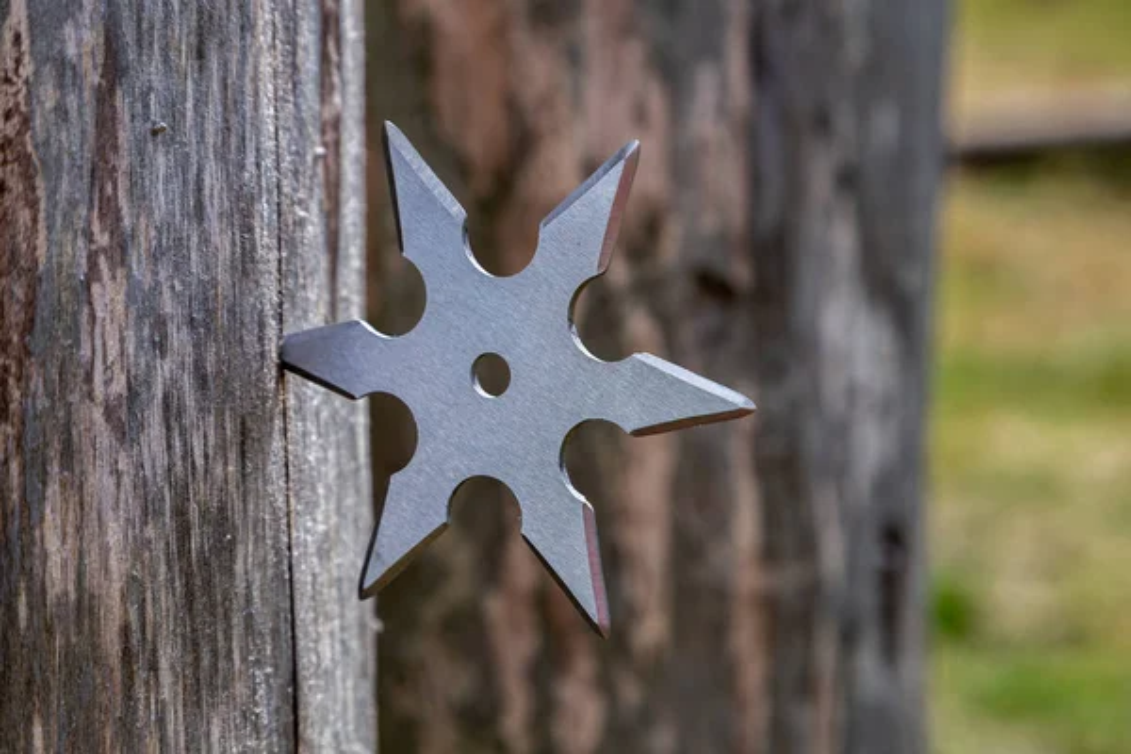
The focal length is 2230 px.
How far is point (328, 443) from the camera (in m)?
0.434
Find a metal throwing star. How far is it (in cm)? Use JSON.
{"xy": [532, 364], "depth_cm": 40.4}
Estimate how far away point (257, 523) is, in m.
0.410
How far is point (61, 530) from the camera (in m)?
0.393
